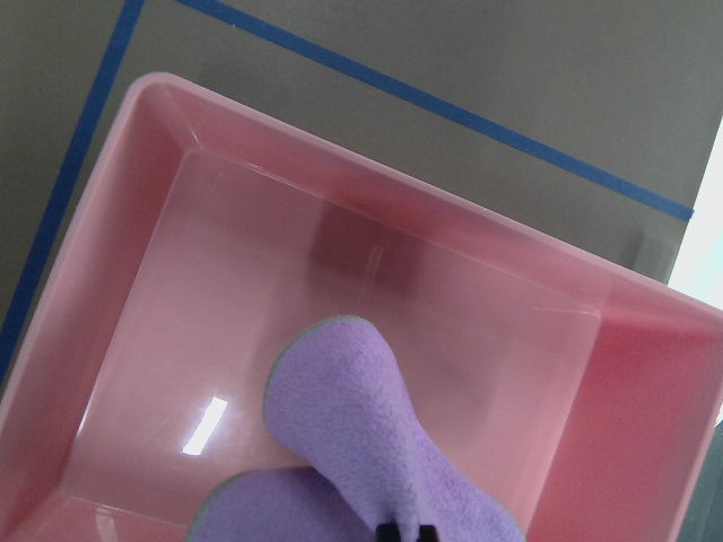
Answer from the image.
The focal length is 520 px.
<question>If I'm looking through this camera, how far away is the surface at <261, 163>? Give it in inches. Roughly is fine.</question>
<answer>Its depth is about 12in.</answer>
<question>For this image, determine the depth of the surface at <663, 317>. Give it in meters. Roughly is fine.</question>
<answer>It's 0.31m away.</answer>
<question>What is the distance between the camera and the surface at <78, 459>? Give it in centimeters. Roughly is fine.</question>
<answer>The camera is 31cm from the surface at <78, 459>.</answer>
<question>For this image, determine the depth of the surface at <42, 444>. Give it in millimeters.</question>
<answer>About 262mm from the camera.</answer>
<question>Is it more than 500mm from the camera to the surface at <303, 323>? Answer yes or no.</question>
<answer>no</answer>
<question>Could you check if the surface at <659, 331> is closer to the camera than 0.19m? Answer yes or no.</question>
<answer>no</answer>
